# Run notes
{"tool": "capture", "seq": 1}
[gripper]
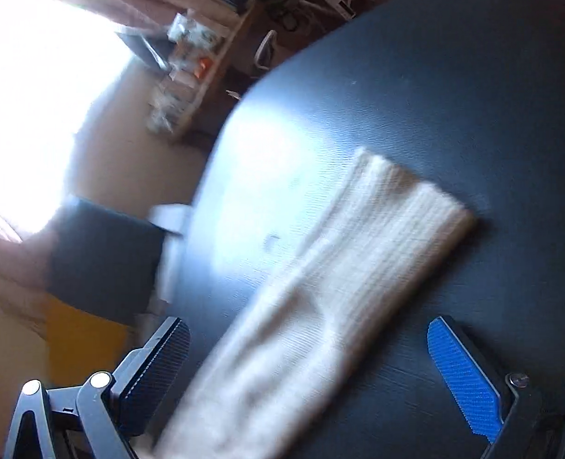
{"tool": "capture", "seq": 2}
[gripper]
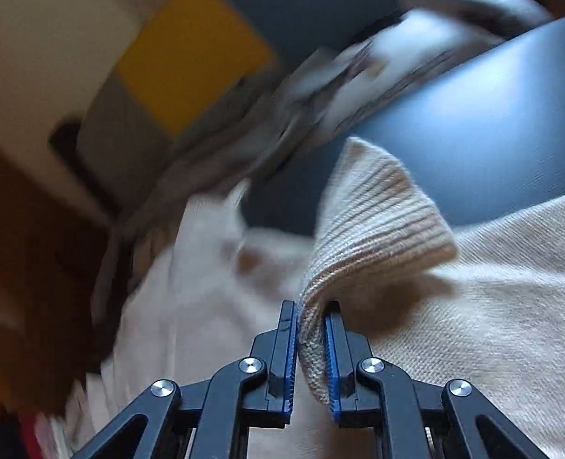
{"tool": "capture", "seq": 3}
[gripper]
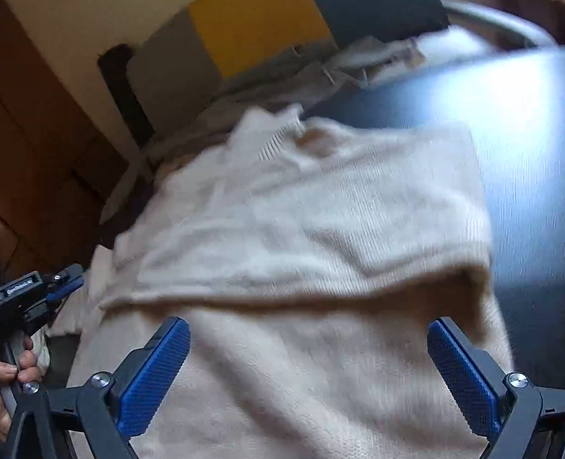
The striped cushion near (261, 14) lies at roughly 27 inches from the camera.
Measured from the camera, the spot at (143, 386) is 3 inches away.
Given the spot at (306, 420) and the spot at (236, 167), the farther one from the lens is the spot at (236, 167).
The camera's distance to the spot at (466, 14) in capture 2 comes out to 13 inches.
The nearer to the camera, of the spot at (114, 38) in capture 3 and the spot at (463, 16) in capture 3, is the spot at (463, 16) in capture 3.
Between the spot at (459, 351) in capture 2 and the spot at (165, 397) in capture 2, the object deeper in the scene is the spot at (459, 351) in capture 2.
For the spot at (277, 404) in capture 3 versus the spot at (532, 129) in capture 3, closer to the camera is the spot at (277, 404) in capture 3.
